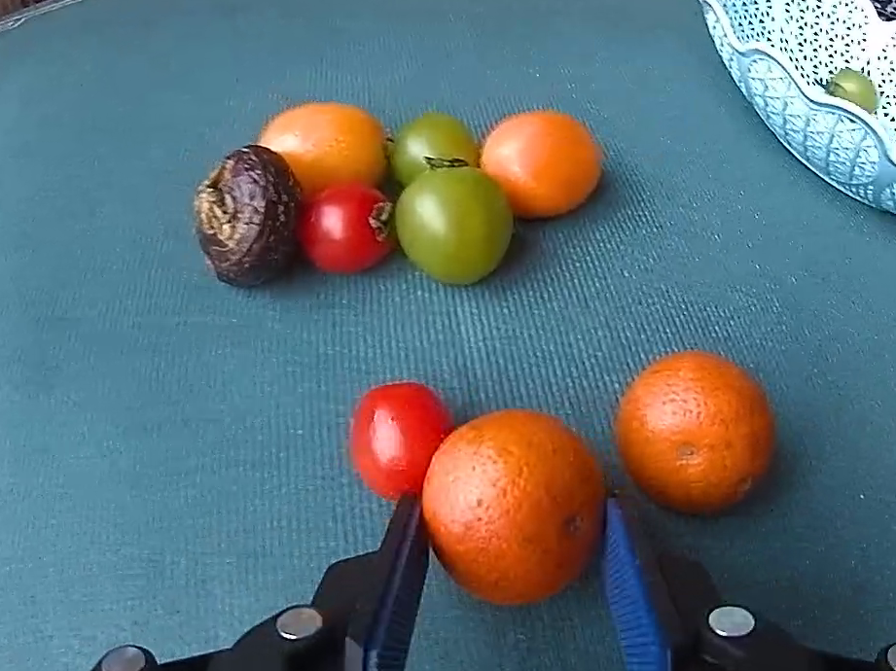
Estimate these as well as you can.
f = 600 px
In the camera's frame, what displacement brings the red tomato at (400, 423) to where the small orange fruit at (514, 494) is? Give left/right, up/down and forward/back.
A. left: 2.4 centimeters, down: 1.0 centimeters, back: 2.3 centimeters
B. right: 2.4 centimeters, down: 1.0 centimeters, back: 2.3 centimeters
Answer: B. right: 2.4 centimeters, down: 1.0 centimeters, back: 2.3 centimeters
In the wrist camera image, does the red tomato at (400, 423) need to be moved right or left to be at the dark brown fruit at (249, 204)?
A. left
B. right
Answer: A. left
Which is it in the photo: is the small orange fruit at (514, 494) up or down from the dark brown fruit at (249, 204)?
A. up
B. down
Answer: B. down
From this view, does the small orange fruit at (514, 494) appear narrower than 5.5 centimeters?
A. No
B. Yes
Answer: B. Yes
